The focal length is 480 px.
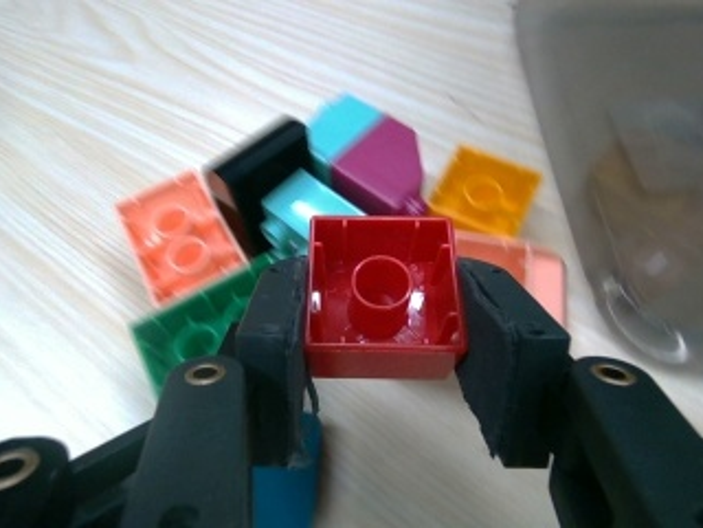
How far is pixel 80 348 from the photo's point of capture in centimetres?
16.5

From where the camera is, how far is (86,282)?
17.8 cm

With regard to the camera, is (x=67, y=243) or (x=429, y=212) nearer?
(x=429, y=212)

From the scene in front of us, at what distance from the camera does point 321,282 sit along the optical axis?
0.10 meters

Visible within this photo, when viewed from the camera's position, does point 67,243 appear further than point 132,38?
No

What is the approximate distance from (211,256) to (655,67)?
0.722 ft

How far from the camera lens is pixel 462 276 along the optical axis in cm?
9.4

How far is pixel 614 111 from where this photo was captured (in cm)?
21.2

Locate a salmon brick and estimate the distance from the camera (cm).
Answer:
(174, 247), 15.8 cm

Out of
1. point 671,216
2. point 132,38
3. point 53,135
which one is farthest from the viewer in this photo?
point 132,38

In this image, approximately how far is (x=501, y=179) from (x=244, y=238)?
0.09 metres

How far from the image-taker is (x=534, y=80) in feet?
0.74

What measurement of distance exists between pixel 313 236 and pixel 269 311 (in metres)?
0.03

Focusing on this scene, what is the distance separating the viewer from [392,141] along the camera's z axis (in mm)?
166

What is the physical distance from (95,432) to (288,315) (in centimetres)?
11.1

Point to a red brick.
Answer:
(381, 298)

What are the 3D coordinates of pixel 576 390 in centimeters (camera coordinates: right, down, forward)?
(3.1, 1.8, 6.7)

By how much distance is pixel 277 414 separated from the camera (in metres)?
0.07

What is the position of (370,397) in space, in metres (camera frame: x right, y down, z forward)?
(0.006, 0.043, 0.153)
